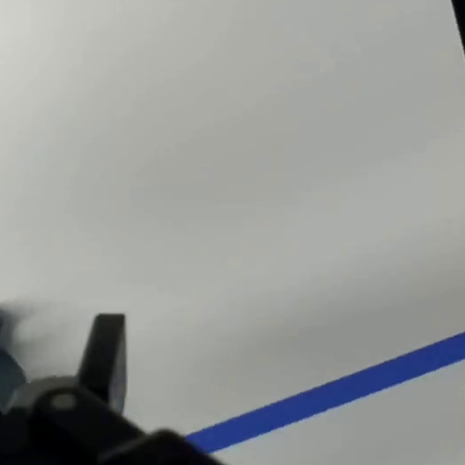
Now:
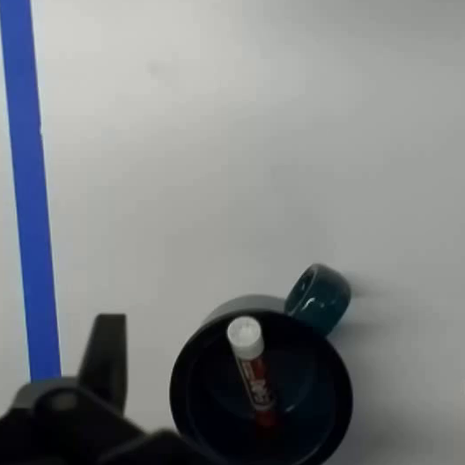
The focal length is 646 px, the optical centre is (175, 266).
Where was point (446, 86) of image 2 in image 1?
[33, 128]
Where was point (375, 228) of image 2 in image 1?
[19, 259]
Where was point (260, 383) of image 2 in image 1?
out of view
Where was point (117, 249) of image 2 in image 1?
out of view
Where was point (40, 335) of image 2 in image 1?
out of view
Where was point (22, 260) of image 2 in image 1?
out of view
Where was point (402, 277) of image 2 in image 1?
[56, 292]
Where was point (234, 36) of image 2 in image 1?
out of view
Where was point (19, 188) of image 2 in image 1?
out of view
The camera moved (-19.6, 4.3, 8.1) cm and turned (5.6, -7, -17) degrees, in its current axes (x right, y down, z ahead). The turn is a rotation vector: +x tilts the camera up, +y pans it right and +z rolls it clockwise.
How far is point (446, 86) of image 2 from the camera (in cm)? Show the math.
Same point in image 1: (33, 128)
Lens distortion: small
With the camera's turn undone = (33, 128) rotated by (-5.6, 7, 17) degrees = (150, 171)
Shift in x = 150 - 446 = -296 px
Pixels from centre = 150 - 175 = -25 px
Depth = (focal length × move right - pixels from centre × move ahead) / shift = (646 × (-19.6) - (-25) × 8.1) / (-296) = (-12661.6 - (-202.5)) / (-296) = -12459.1 / (-296) = 42.1 cm
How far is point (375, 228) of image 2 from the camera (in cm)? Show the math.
Same point in image 1: (19, 259)
Lens distortion: small
With the camera's turn undone = (19, 259) rotated by (-5.6, 7, 17) degrees = (99, 288)
Shift in x = 99 - 375 = -276 px
Pixels from centre = 99 - 175 = -76 px
Depth = (focal length × move right - pixels from centre × move ahead) / shift = (646 × (-19.6) - (-76) × 8.1) / (-276) = (-12661.6 - (-615.6)) / (-276) = -12046 / (-276) = 43.6 cm
